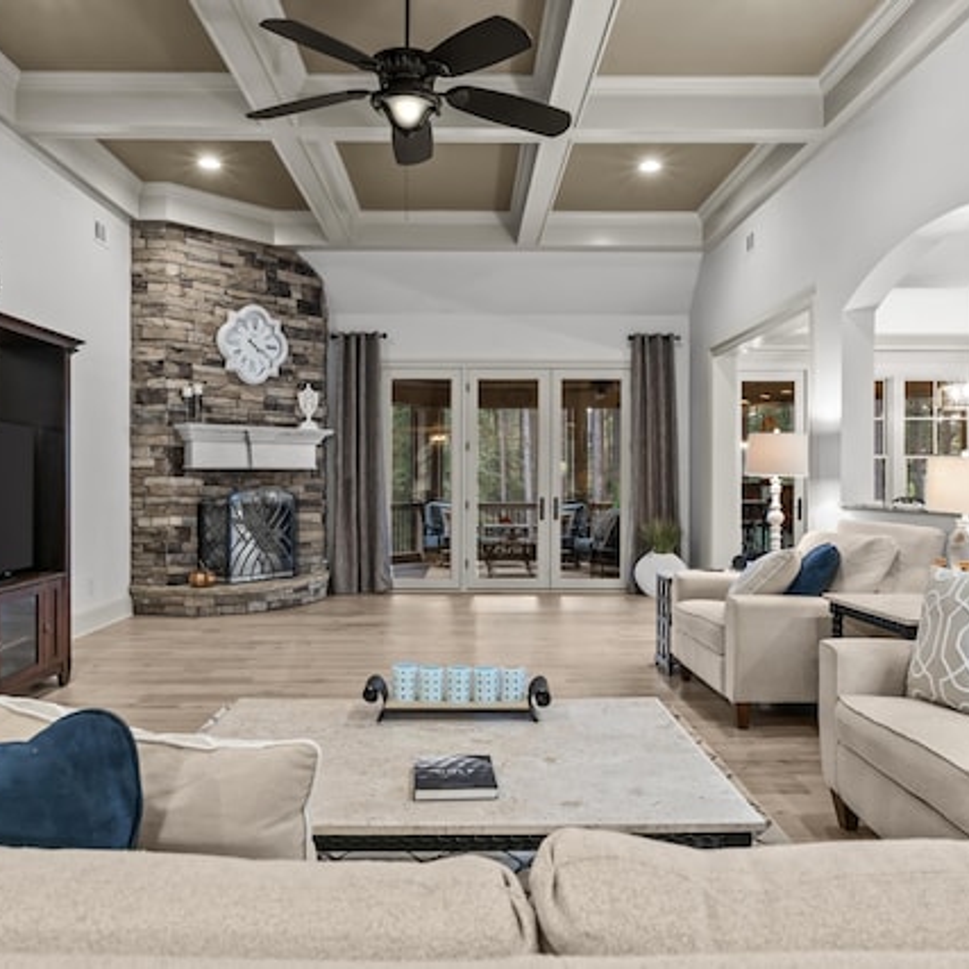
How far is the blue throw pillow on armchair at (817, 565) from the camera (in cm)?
431.6
